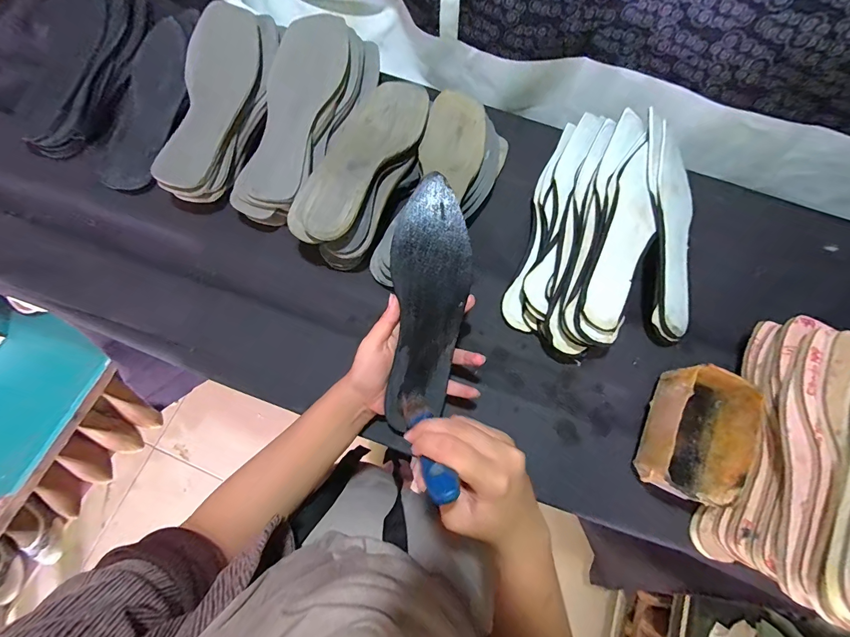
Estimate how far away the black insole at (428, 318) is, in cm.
35.9
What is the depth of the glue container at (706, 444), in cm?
37.4
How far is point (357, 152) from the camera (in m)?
0.409
